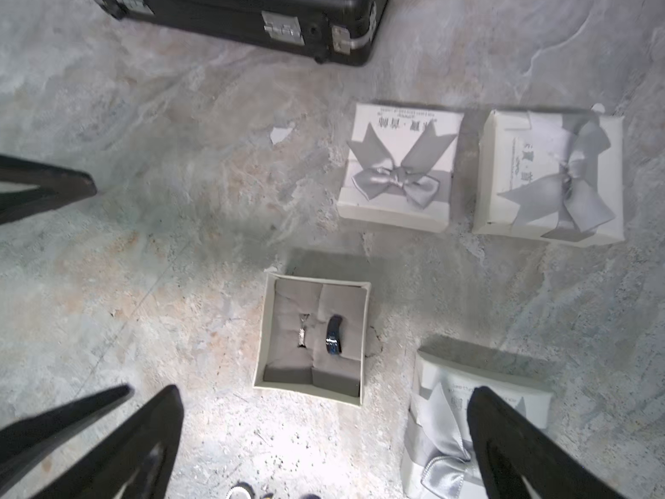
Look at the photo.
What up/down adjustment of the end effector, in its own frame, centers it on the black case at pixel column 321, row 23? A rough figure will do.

The gripper's vertical error to the black case at pixel column 321, row 23, expressed in its own frame, is 13 cm up.

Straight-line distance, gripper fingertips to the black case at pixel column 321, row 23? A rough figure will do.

The Euclidean distance from the gripper fingertips to the black case is 24 cm.

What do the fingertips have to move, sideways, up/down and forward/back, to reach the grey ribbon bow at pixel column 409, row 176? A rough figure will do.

Your fingertips get to the grey ribbon bow at pixel column 409, row 176 if you move the hand 6 cm to the right, 4 cm up and 13 cm forward.

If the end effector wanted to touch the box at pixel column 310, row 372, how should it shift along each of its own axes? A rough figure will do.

The TCP reaches the box at pixel column 310, row 372 after a tool-frame translation of 1 cm to the left, 9 cm down and 9 cm forward.

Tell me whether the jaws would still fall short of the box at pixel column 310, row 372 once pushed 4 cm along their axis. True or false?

True

